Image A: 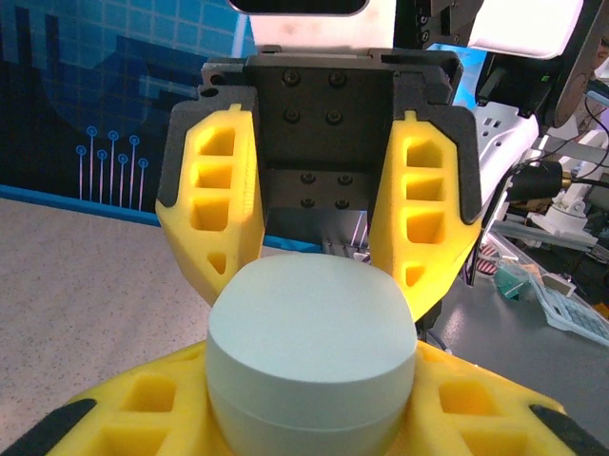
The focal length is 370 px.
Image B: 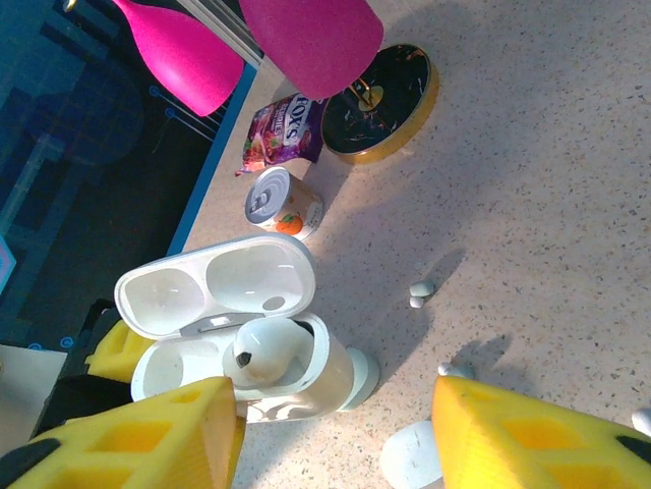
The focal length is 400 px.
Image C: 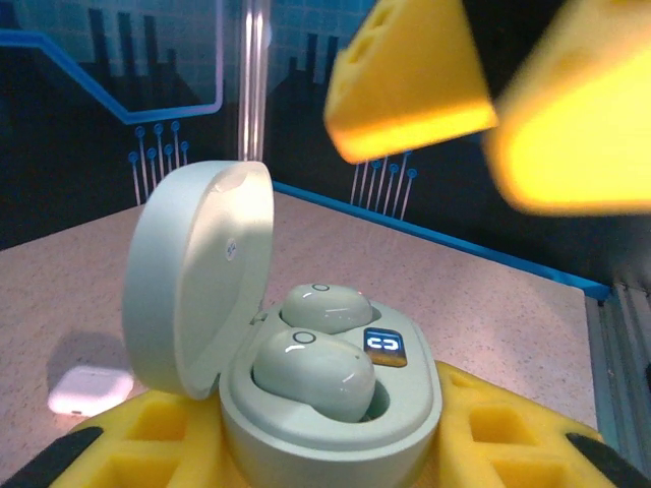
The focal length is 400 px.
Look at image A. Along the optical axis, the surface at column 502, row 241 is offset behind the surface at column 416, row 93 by 32.3 inches.
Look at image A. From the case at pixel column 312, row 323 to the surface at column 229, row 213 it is 1.9 inches.
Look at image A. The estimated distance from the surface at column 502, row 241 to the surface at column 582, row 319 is 11.4 inches.
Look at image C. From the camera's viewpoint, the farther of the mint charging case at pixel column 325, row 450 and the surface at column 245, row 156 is the surface at column 245, row 156.
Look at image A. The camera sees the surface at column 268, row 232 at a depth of 29.4 inches.
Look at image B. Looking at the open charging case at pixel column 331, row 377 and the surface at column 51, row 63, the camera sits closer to the open charging case at pixel column 331, row 377.
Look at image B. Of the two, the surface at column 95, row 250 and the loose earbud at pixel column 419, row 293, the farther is the surface at column 95, row 250.
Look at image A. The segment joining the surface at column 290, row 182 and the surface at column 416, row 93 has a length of 2.5 inches.
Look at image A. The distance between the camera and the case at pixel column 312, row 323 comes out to 2.6 inches.
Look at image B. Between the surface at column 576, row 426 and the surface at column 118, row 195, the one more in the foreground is the surface at column 576, row 426.
